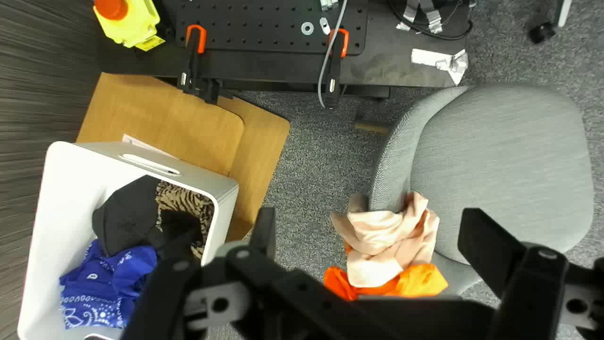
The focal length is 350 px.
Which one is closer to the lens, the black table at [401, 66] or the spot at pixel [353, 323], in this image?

the spot at pixel [353, 323]

